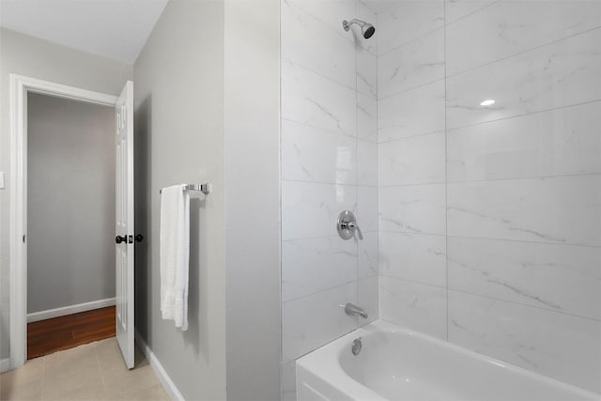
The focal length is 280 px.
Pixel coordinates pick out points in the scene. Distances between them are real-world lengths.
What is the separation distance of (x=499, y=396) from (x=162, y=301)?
170cm

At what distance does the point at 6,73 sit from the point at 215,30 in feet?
6.35

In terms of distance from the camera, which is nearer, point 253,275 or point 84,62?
point 253,275

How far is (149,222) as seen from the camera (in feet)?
7.00

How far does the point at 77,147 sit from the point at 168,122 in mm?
2114

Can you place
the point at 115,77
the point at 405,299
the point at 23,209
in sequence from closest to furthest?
the point at 405,299, the point at 23,209, the point at 115,77

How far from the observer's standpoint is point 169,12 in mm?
1804

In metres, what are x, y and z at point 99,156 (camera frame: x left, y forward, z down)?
(2.35, 3.27, -0.52)

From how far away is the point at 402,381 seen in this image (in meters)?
1.62

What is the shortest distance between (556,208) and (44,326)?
4.14m

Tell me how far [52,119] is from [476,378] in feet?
14.0

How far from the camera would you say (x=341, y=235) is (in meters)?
1.62

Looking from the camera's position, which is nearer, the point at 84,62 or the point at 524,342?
the point at 524,342

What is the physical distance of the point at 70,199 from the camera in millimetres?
3092

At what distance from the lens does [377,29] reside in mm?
1893

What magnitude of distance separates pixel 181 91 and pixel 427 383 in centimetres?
216

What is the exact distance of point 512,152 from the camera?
1336 millimetres

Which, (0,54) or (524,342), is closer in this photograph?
(524,342)

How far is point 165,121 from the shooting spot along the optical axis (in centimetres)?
185

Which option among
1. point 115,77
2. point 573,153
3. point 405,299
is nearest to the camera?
point 573,153

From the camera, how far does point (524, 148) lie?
1298 mm

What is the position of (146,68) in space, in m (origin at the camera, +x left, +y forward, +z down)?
(1.25, 2.26, -1.07)

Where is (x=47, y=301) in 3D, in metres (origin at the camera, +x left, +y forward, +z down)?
(2.68, 2.97, 1.08)
